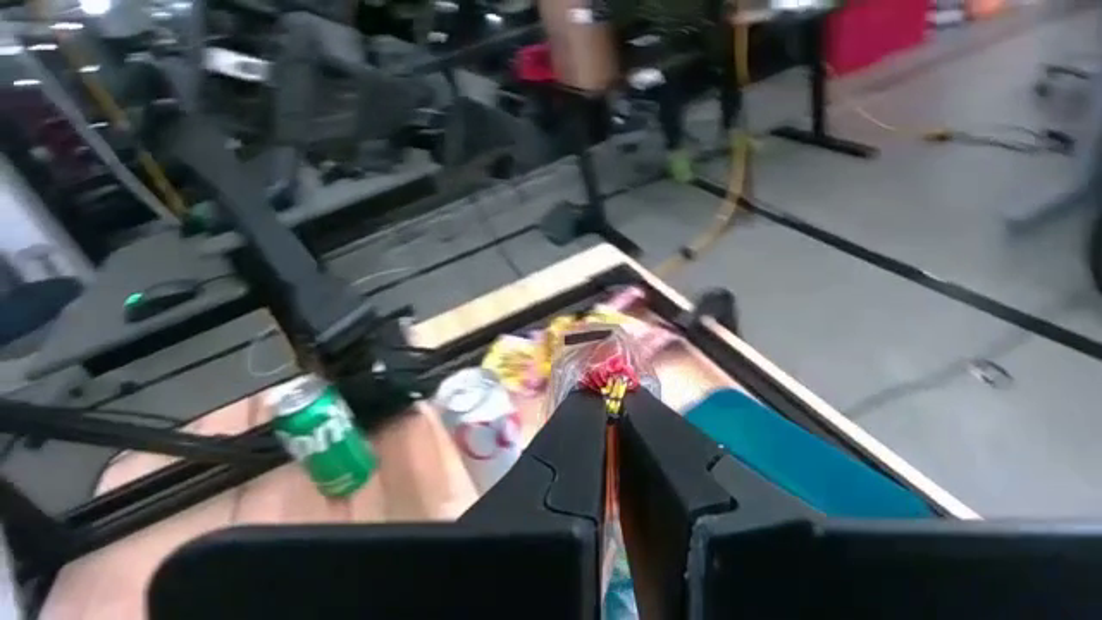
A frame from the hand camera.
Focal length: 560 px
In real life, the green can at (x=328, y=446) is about thirteen centimetres long.
